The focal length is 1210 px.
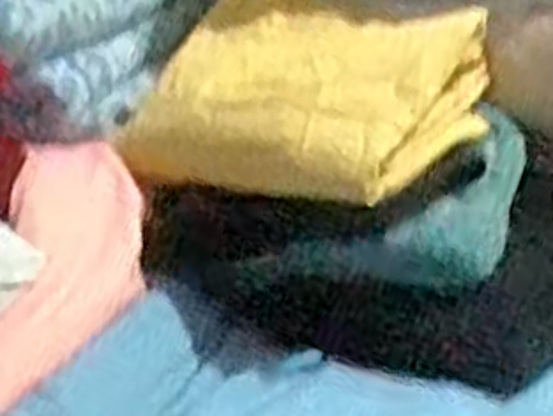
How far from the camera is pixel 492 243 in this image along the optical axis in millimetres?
802

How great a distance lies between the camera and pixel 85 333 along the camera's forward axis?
0.80 metres

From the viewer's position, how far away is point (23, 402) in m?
0.75

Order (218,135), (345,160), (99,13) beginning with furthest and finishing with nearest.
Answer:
(99,13) > (218,135) > (345,160)

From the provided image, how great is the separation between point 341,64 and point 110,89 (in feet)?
0.68

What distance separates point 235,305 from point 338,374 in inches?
3.54

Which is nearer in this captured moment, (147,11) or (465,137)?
(465,137)

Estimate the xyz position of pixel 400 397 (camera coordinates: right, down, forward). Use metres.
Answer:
(0.079, 0.122, 0.775)

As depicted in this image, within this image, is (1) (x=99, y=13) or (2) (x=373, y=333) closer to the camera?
(2) (x=373, y=333)

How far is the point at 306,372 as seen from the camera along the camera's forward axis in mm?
809

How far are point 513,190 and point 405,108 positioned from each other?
0.336 feet

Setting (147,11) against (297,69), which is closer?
(297,69)

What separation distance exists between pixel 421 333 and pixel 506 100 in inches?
7.65

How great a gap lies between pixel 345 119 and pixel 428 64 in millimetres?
77

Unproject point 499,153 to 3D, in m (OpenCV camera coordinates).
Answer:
(0.157, -0.039, 0.850)

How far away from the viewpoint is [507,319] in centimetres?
79.6

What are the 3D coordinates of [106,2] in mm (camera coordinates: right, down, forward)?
(-133, -161, 966)

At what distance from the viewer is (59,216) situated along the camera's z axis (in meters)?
0.85

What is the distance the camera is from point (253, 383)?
0.80 meters

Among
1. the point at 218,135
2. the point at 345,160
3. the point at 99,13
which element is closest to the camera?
the point at 345,160

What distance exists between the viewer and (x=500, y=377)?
777 millimetres

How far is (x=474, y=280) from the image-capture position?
0.79 m

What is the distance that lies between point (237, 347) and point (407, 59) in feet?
0.75
